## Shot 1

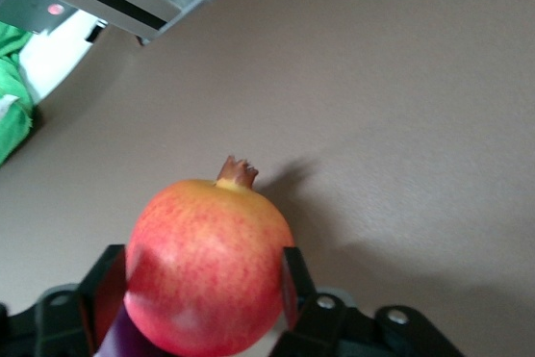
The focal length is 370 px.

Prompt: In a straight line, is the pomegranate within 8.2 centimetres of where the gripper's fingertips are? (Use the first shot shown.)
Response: yes

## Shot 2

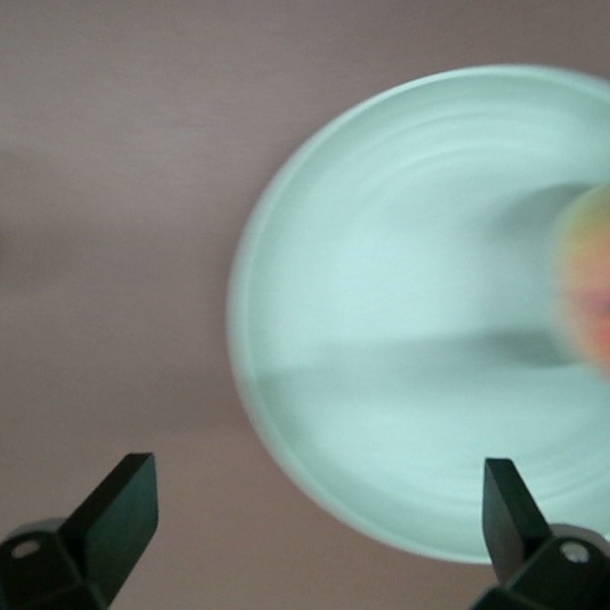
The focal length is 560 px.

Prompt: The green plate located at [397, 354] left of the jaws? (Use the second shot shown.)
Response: no

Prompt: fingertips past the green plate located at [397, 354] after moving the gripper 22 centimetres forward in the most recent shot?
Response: yes

